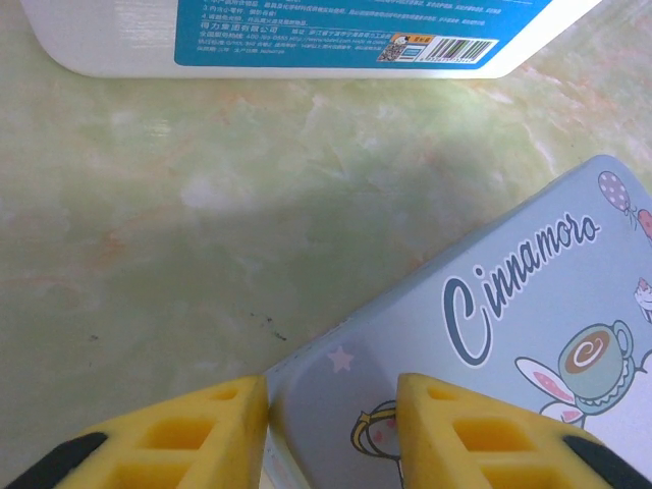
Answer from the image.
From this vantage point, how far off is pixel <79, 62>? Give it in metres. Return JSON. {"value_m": 0.157}
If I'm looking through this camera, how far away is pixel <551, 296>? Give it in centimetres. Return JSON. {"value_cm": 12.0}
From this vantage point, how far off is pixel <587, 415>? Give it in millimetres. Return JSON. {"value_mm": 112}
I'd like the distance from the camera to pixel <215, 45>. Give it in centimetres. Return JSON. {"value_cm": 16.3}
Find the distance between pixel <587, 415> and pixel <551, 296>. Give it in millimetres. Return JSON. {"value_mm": 34}
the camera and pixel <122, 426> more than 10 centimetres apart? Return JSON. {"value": false}
